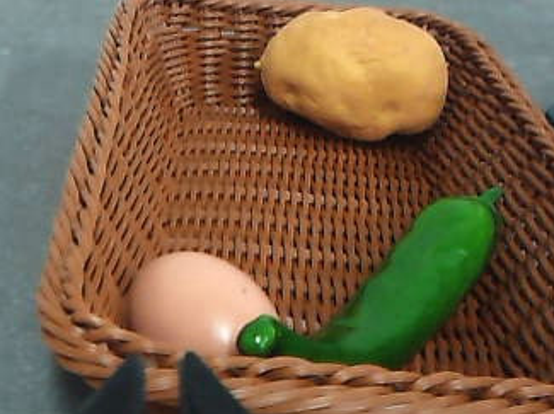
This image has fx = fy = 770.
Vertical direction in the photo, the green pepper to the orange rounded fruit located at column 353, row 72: up.
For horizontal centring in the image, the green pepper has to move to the left.
